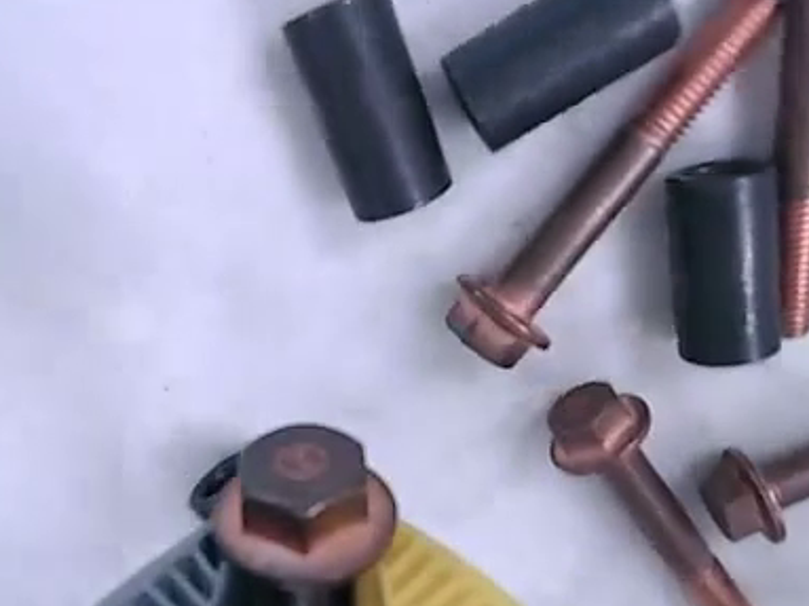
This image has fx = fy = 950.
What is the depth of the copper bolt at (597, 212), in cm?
15.4
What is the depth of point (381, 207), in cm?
15.8
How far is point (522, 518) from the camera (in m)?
0.195
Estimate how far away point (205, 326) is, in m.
0.181
